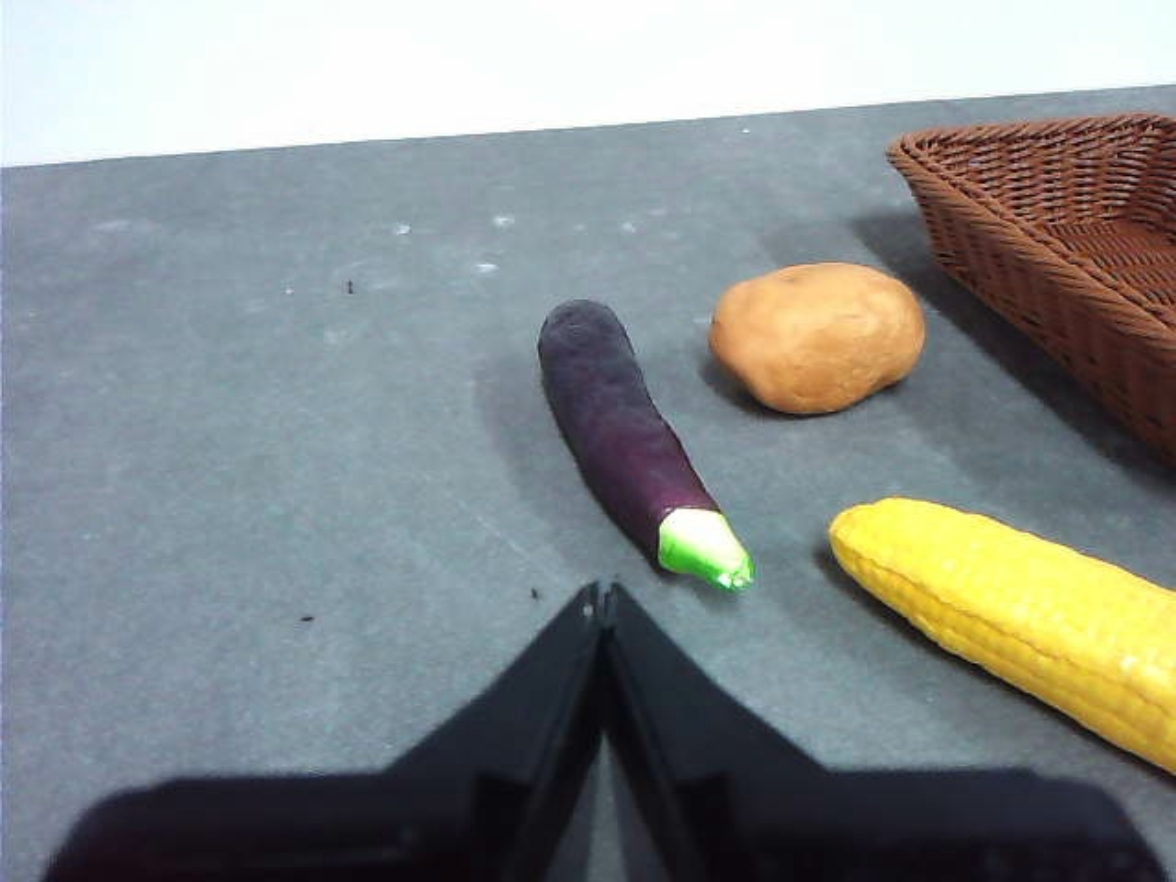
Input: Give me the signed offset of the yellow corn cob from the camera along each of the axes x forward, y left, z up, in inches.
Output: [8.4, -4.8, -1.9]
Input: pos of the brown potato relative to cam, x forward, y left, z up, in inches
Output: [13.1, -3.3, 1.7]
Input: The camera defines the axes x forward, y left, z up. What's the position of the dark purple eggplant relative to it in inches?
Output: [11.3, -0.3, -0.1]
